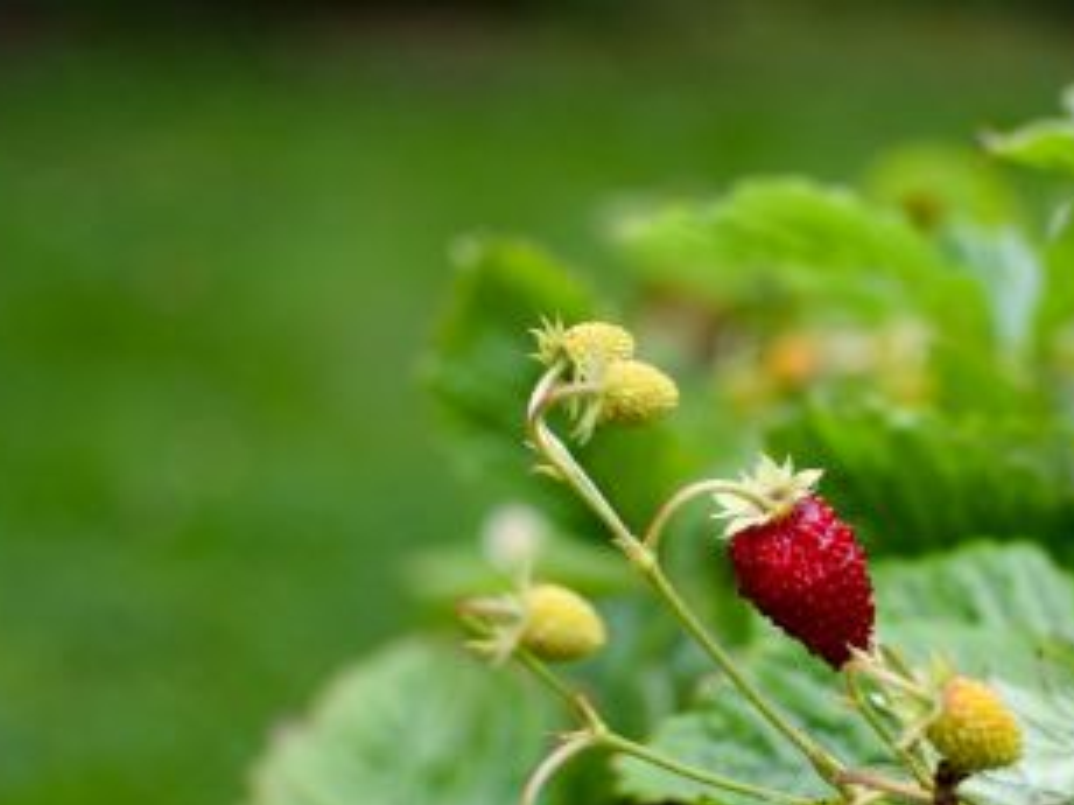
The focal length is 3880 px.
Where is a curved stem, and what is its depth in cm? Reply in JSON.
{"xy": [669, 593], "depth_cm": 34.5}
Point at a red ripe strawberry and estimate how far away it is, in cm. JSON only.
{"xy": [799, 561], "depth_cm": 35.0}
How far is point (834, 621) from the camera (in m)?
0.35
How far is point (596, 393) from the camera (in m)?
0.36
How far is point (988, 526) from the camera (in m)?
0.45
